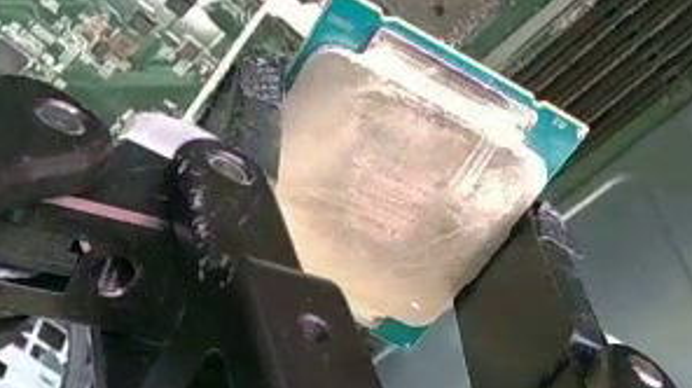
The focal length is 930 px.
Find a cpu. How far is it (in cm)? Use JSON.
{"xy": [403, 181], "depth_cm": 14.3}
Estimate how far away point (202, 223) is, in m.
0.099
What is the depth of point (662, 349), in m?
0.241
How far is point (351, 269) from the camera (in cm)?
15.2
